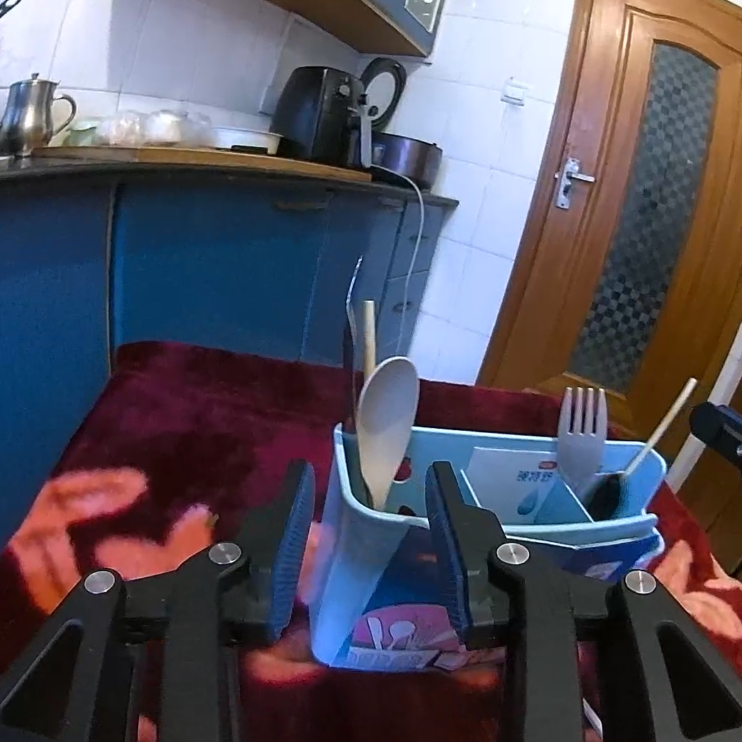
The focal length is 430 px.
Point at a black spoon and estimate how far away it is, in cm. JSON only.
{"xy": [604, 493], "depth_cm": 21.8}
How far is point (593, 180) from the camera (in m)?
1.179
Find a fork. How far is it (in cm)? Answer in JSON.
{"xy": [580, 441], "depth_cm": 20.0}
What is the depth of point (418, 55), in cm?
128.0
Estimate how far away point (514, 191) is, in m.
1.343
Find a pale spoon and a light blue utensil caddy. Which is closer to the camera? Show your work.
Pale spoon: pixel (386, 424), depth ≈ 17.3 cm
Light blue utensil caddy: pixel (362, 586), depth ≈ 14.7 cm
Depths: 14.7 < 17.3
Closer to the camera: light blue utensil caddy
